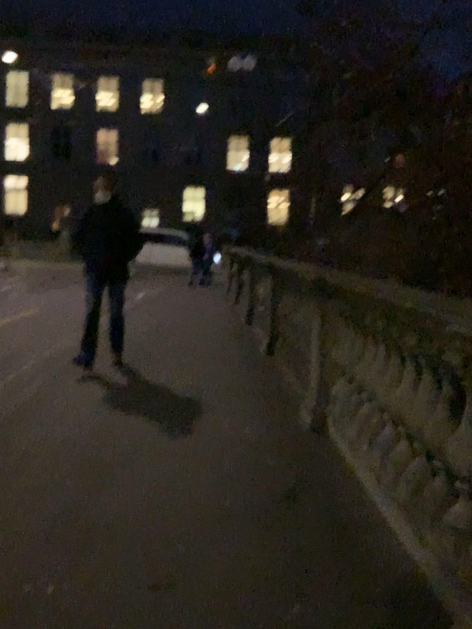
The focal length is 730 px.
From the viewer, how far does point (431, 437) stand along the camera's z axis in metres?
2.92

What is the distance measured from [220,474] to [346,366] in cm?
96

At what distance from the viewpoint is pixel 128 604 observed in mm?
2637

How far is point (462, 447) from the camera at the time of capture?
2537mm

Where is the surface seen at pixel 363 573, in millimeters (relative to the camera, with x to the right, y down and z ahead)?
(505, 1025, 2855)

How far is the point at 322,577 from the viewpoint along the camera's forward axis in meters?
2.83

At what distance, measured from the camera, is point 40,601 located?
8.78 ft

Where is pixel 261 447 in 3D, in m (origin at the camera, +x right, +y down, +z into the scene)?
(0.16, 0.84, 4.58)

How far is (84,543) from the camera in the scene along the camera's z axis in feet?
10.5

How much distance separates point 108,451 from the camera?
4539mm

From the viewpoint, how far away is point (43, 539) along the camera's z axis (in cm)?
323

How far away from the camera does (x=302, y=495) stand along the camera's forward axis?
12.2 feet

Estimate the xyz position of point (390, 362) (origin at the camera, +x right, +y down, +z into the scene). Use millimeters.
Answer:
(751, 234, 3516)
